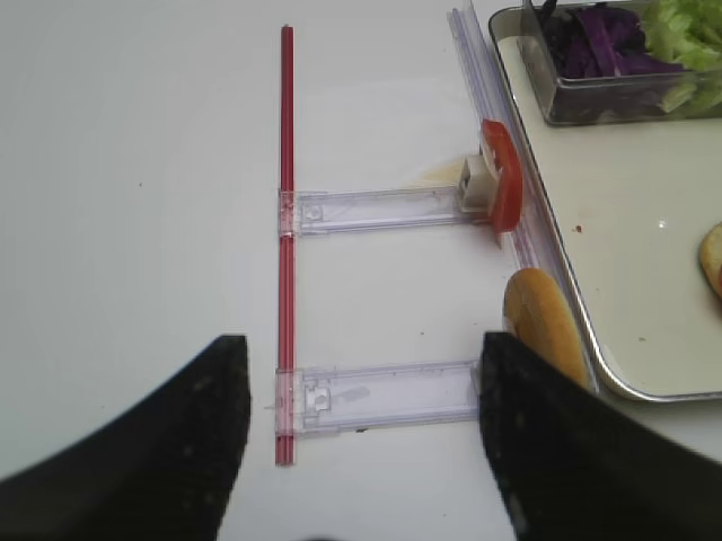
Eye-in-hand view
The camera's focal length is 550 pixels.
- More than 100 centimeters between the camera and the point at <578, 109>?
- No.
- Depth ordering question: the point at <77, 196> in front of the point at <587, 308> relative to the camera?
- No.
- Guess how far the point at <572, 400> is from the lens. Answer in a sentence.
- It's 8.7 centimeters away.
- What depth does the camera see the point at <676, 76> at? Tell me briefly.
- Somewhere near 42.5 centimeters.
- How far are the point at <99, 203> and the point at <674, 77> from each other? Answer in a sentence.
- I get 44.6 centimeters.
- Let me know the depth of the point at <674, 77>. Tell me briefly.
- About 42.6 centimeters.
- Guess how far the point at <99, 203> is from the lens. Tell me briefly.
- Depth: 41.8 centimeters.
